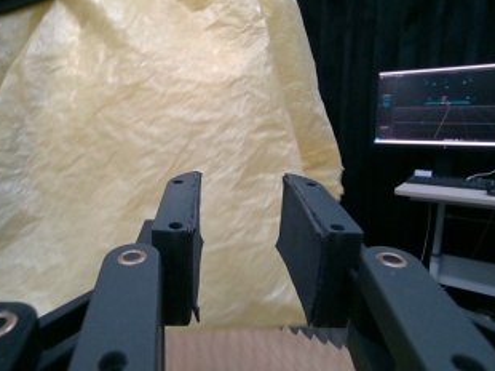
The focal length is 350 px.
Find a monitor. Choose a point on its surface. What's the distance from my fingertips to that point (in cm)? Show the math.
Where the fingertips would meet: at (238, 205), depth ~ 11.2 cm
Monitor: at (465, 106), depth ~ 147.7 cm
Ahead = object depth - fingertip depth = 147.7 - 11.2 = 136.5 cm
Right of the fingertips ~ 108.6 cm
Down from the fingertips ~ -32.6 cm
Distance = sqrt(ahead**2 + right**2 + down**2) = sqrt(136.5**2 + 108.6**2 + (-32.6)**2) = 177.5 cm
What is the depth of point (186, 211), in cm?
8.3
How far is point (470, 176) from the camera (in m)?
1.499
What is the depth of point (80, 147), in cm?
18.9
